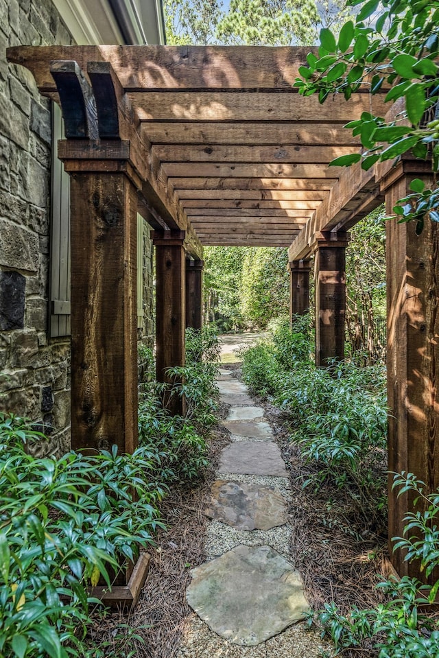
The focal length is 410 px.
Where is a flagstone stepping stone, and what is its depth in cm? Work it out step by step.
Pixel: (247, 595)
Edge pixels: (187, 592), (305, 599)
Size in pixels = sqrt((305 - 187)^2 + (599 - 592)^2) = 118 px
Real size ≈ 58.9 cm
Distance from the camera = focal length * real size / size in pixels = 410 * 58.9 / 118 = 204.7 cm
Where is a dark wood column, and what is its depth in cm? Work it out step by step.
Pixel: (103, 311)
Edge pixels: (101, 173), (105, 449)
Size in pixels = sqrt((105 - 101)^2 + (449 - 173)^2) = 276 px
Real size ≈ 131.6 cm
Distance from the camera = focal length * real size / size in pixels = 410 * 131.6 / 276 = 195.5 cm
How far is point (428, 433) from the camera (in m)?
1.978
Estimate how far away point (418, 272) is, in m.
1.985
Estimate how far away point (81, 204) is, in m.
1.951
